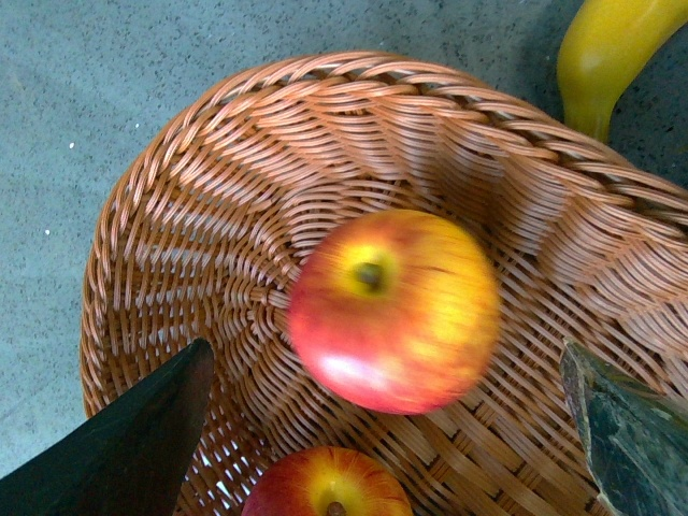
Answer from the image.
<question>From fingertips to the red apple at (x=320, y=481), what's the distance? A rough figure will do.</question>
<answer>approximately 0.09 m</answer>
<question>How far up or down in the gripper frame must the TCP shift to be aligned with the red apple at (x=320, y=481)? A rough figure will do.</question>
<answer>0.09 m down</answer>
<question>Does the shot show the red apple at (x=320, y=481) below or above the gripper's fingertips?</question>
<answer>below</answer>
